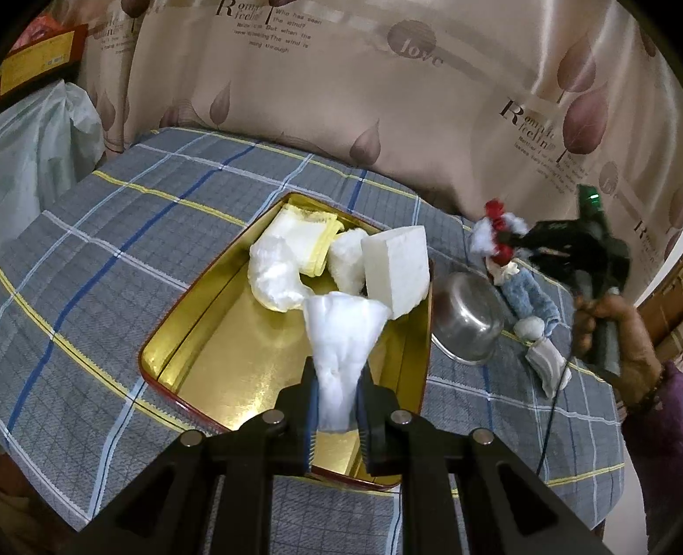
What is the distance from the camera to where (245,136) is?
0.442 metres

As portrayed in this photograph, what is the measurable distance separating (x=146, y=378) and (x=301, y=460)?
0.371 ft

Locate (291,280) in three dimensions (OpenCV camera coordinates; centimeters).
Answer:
(-4.0, 0.2, 21.4)

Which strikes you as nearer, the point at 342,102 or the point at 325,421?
the point at 325,421

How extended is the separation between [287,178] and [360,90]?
0.661 ft

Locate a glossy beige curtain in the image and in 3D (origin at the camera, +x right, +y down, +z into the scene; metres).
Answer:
(361, 100), at (0.035, -0.302, 0.385)

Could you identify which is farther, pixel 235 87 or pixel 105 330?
pixel 235 87

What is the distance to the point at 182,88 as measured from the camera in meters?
0.377

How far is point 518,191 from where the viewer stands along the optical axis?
418 mm

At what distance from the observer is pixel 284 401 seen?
0.085m

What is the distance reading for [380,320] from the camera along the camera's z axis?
4.93 inches

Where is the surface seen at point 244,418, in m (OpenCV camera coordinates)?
(-0.068, 0.098, 0.162)

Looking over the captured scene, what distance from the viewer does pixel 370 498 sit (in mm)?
145

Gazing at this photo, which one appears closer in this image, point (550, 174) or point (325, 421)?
point (325, 421)

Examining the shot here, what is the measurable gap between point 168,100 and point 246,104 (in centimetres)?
19.3

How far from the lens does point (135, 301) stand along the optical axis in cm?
18.3

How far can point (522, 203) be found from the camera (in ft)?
1.428

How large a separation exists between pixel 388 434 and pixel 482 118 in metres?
0.497
